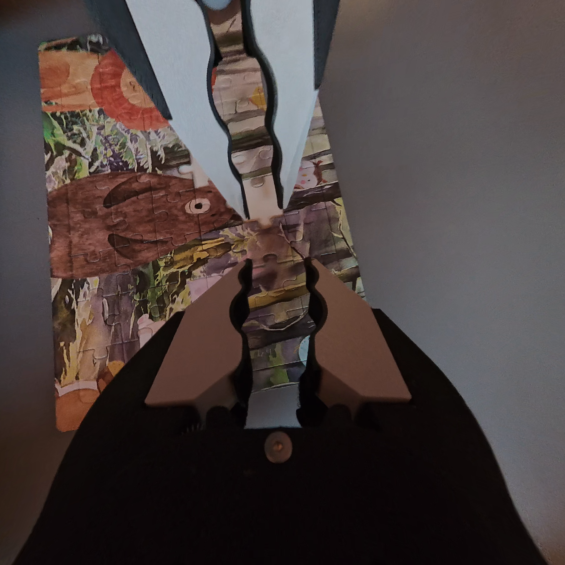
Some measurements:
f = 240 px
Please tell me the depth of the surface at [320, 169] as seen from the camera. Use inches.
7.0
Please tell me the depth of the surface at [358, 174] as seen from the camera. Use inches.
7.0
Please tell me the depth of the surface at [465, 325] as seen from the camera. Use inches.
6.3
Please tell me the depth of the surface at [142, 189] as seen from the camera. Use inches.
7.0
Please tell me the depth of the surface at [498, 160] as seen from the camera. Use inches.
7.0
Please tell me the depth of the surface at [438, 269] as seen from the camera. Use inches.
6.6
